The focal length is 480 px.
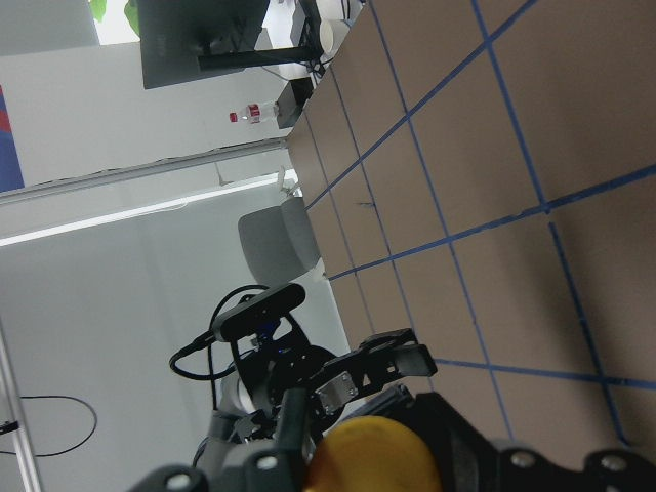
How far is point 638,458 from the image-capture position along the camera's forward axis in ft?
0.342

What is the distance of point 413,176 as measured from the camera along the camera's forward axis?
0.919 m

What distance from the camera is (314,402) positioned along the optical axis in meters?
0.314

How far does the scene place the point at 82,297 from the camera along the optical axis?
8.291 ft

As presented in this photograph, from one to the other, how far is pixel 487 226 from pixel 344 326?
83.7 centimetres

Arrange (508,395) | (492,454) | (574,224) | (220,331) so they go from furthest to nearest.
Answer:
1. (508,395)
2. (574,224)
3. (220,331)
4. (492,454)

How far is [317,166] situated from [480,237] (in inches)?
27.02

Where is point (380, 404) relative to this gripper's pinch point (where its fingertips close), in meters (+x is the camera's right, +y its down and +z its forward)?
(0.011, 0.015, 0.058)

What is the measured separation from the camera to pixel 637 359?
57.1cm

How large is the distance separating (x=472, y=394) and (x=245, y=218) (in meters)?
1.766

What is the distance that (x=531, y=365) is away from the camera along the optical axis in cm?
75.0

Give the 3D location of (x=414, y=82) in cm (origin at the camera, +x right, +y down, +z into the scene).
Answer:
(14.8, -28.6, 83.4)

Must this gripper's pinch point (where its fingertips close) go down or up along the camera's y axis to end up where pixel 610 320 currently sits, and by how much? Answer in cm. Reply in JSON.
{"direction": "down", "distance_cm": 3.5}

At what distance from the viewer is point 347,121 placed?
43.85 inches

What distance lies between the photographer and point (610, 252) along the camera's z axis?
1.857 ft

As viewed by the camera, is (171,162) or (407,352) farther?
(171,162)

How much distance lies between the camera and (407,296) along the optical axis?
107.3 cm

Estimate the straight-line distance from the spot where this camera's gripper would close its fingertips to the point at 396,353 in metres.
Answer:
0.170

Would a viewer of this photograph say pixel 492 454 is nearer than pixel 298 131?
Yes

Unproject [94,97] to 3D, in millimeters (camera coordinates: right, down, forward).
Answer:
(-1373, -865, 2777)

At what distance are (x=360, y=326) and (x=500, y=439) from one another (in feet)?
1.886

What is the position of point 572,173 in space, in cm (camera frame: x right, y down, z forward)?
(29.8, -8.9, 58.7)

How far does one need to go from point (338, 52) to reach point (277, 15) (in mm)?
541

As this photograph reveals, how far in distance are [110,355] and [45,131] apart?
51.48 inches

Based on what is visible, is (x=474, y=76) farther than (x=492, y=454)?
Yes

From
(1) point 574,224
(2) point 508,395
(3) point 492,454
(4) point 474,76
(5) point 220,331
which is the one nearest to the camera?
(3) point 492,454

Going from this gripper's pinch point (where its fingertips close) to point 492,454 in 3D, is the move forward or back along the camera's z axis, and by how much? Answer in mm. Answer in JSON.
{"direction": "back", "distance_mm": 49}
